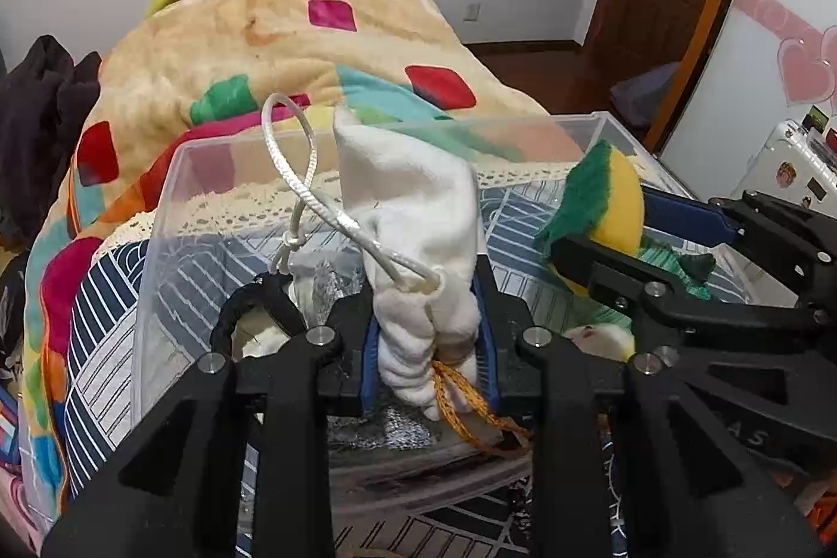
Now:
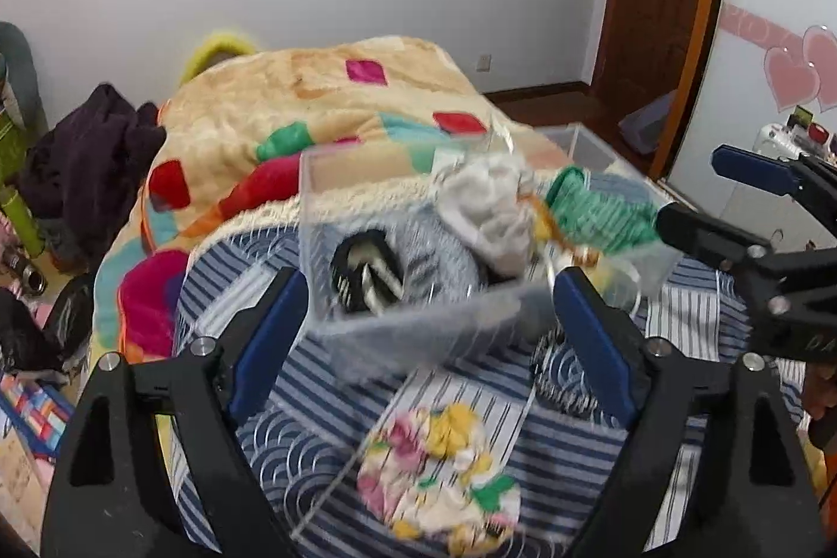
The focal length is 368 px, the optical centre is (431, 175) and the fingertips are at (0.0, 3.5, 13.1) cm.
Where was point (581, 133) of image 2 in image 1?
[608, 121]
